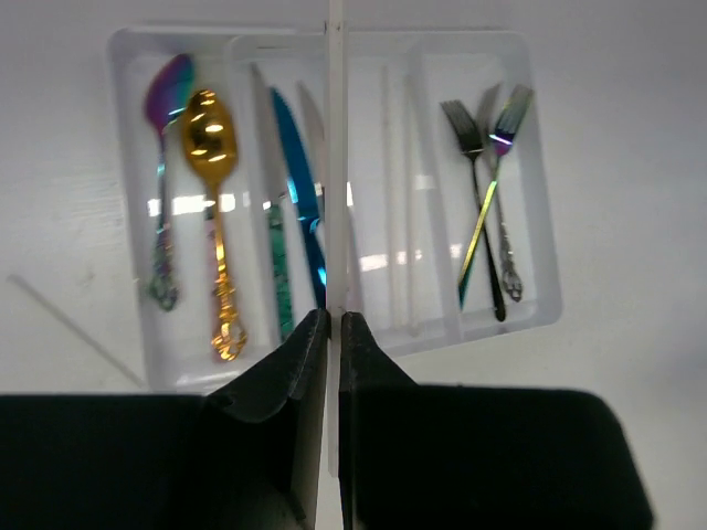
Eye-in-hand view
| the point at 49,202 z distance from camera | 32.1 cm |
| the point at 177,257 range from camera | 33.9 cm |
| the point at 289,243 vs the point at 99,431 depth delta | 32.7 cm |
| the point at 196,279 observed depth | 34.2 cm |
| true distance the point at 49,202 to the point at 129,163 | 6.5 cm |
